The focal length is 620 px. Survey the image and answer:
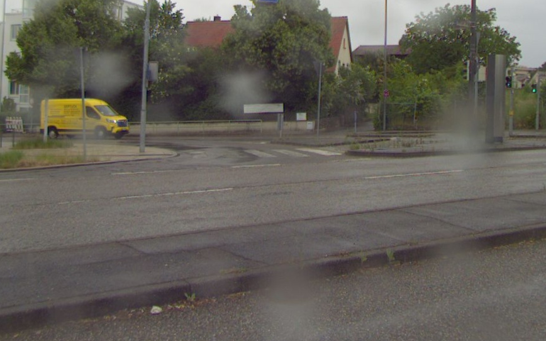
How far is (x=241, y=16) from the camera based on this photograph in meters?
42.4

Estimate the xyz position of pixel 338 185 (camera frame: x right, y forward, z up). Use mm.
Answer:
(1046, 10409, -218)

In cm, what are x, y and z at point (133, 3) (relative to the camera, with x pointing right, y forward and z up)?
(-1504, 6393, 1711)

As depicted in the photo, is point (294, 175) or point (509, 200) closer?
point (509, 200)

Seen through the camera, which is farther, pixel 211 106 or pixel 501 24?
pixel 501 24

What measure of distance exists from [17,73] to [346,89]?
99.1 ft

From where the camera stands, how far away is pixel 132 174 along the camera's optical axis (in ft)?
37.7

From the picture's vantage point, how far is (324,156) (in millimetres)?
15665

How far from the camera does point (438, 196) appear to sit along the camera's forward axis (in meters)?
8.49

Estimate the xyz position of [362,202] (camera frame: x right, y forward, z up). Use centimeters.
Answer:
(119, 867, -41)

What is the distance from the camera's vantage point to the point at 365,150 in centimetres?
1768

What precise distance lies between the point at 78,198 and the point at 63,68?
66.4 ft

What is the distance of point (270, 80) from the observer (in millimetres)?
42740

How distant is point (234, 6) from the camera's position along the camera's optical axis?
43.8 meters

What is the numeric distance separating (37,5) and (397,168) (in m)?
20.2

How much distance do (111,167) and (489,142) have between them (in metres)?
12.5

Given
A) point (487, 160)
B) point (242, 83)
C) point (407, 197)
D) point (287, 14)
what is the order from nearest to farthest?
1. point (407, 197)
2. point (487, 160)
3. point (287, 14)
4. point (242, 83)

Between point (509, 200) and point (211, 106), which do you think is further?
point (211, 106)

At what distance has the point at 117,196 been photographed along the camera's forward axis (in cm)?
907

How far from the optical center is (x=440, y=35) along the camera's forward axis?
8050 centimetres

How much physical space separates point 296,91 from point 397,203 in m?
37.3

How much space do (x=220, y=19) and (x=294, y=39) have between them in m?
29.9

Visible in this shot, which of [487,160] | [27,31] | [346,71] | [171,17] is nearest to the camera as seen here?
[487,160]
